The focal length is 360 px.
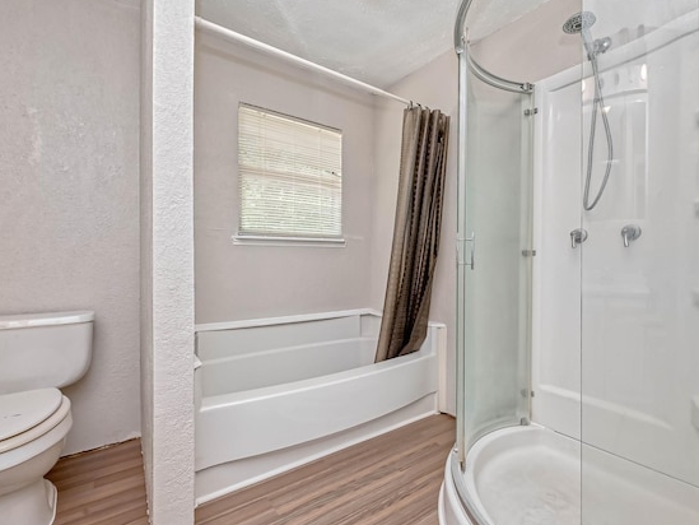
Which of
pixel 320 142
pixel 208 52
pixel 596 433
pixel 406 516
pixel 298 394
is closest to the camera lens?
pixel 596 433

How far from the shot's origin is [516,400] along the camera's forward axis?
1.78m

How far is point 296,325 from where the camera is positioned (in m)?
2.32

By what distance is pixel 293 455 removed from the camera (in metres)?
1.58

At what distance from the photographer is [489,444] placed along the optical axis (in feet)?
5.09

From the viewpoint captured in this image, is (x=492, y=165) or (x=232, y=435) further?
(x=492, y=165)

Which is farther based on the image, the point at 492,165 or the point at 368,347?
the point at 368,347

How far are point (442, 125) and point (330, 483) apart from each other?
195 cm

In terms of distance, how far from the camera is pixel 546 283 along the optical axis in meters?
1.77

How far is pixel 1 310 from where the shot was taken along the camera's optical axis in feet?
5.06

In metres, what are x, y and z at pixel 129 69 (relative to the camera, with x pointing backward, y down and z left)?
(-1.81, -0.97, 1.11)

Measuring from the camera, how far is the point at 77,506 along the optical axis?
134cm

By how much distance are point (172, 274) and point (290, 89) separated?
5.61 ft

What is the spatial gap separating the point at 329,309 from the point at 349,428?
3.06 ft

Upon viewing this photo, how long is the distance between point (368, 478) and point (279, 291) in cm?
121

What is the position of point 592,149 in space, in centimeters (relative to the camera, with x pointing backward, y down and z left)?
(-122, -38, -82)

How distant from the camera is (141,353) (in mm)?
1671

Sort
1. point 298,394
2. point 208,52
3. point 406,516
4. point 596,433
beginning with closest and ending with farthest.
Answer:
point 596,433, point 406,516, point 298,394, point 208,52

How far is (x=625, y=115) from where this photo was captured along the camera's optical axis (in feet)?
3.50

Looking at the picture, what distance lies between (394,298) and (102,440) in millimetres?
1649

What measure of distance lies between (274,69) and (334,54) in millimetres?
386

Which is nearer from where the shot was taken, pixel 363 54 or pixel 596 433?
pixel 596 433

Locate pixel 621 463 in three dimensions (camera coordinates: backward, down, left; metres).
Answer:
(-0.95, 0.53, -0.72)
